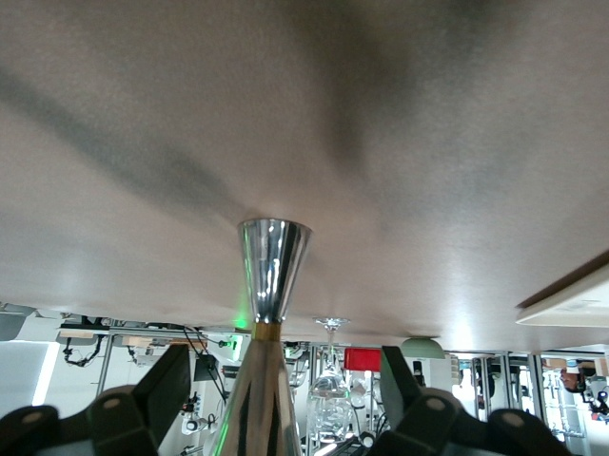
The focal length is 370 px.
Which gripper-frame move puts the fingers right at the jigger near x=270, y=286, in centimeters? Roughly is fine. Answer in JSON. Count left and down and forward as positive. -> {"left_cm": 1, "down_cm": -3, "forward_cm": 2}
